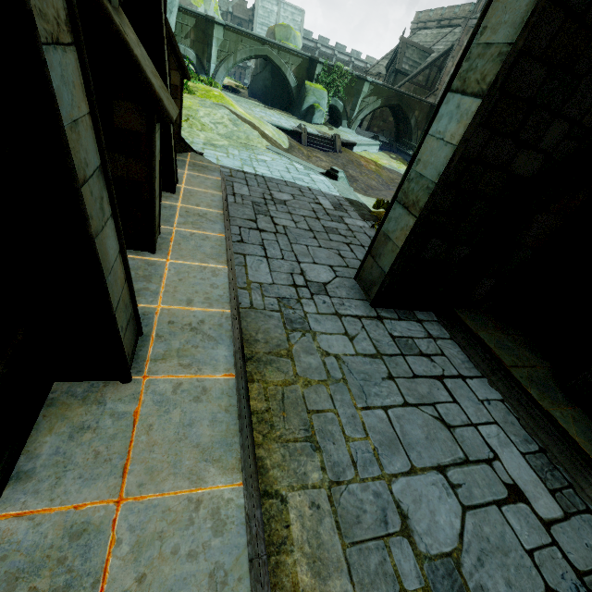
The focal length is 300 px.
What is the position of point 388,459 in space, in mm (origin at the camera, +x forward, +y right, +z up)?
(3451, 1084, -1904)

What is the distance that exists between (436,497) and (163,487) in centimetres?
283

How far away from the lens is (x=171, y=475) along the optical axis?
2.46m

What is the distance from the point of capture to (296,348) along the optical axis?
4.43m

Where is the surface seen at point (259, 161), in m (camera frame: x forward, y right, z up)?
(12.22, -1.51, 5.56)

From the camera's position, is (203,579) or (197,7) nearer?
(203,579)

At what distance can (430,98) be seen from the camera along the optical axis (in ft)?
116

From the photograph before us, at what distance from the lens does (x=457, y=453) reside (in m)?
3.77

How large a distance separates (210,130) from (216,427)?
47.3 ft

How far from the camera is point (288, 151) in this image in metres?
18.9

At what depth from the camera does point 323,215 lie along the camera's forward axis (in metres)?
9.30

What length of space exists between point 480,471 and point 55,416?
4.65 meters

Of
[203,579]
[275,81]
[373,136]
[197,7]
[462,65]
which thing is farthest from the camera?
[197,7]

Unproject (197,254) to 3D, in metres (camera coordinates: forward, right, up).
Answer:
(5.11, -1.70, 0.71)

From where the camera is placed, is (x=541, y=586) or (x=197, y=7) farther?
(x=197, y=7)

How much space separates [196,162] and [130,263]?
5.76 m

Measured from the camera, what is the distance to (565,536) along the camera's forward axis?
3.30 metres

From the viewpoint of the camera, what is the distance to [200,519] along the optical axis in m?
2.29

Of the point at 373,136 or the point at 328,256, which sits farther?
the point at 373,136

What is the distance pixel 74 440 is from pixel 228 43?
32912 mm

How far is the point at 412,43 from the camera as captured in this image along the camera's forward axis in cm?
3641

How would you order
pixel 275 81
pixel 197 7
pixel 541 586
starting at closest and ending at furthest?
pixel 541 586
pixel 275 81
pixel 197 7

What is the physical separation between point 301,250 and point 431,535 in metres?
5.48
